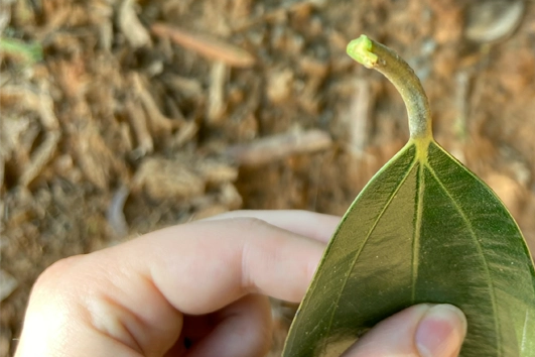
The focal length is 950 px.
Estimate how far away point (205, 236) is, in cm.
32.2
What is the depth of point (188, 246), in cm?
31.9
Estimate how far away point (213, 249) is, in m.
0.321
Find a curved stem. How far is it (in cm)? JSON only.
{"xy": [398, 81], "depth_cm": 22.9}
